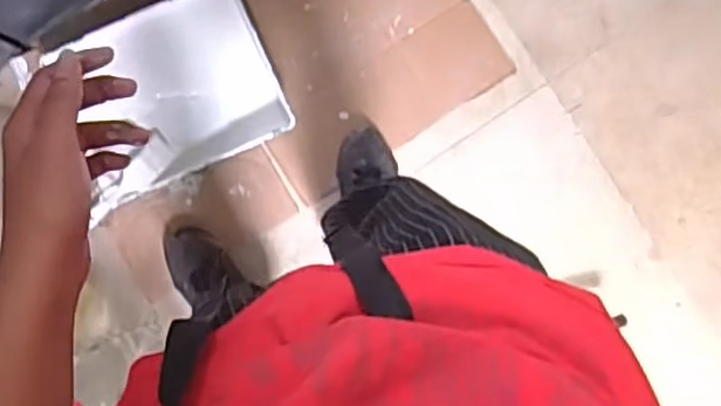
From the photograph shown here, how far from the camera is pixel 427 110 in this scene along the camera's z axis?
1.36 m

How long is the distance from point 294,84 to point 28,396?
1.00m

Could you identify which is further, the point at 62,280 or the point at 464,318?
the point at 464,318

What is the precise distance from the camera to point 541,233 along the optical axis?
1.45 meters

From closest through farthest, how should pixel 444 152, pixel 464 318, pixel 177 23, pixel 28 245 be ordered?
pixel 28 245 < pixel 464 318 < pixel 177 23 < pixel 444 152

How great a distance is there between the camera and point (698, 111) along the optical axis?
1419 mm

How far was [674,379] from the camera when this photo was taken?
1.52 m

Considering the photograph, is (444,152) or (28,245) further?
(444,152)

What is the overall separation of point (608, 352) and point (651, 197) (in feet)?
3.31

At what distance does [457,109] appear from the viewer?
1.38 metres

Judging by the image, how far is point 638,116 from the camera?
1.43 m

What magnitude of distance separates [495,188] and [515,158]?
6.5cm

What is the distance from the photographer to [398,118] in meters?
1.35

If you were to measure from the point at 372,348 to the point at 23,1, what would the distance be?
2.973 feet

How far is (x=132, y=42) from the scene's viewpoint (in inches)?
48.43

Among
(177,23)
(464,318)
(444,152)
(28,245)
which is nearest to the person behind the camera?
(28,245)

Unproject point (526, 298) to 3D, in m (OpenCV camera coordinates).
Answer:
(0.097, 0.054, 0.489)

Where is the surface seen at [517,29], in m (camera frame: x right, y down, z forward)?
(0.273, -0.310, 1.369)

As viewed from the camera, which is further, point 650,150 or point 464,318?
point 650,150

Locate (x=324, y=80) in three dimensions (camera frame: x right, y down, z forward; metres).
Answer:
(-0.065, -0.217, 1.330)

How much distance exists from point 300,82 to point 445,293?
901 millimetres

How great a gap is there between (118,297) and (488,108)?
717mm

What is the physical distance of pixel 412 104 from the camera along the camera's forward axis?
1349mm
